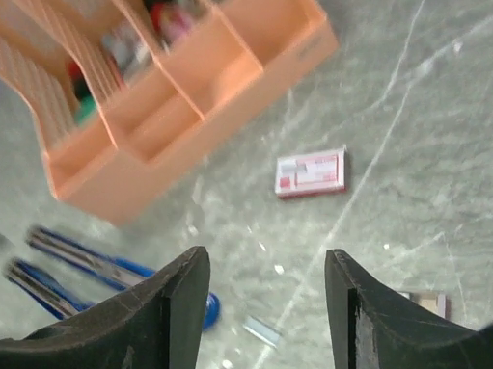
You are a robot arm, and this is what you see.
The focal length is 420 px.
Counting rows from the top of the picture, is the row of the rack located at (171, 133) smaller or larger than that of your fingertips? Smaller.
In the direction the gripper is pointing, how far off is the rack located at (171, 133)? About 27 centimetres.
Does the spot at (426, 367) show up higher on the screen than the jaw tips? No.
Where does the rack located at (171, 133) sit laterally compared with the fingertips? 12 centimetres left.
